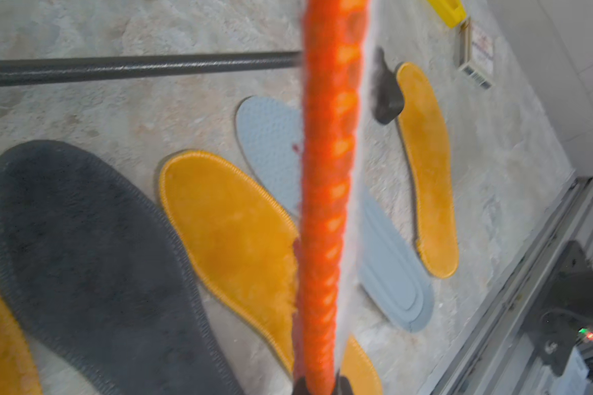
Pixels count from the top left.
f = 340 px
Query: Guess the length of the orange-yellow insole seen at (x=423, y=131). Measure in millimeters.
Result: 239mm.
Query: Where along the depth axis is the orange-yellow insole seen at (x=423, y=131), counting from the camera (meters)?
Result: 0.393m.
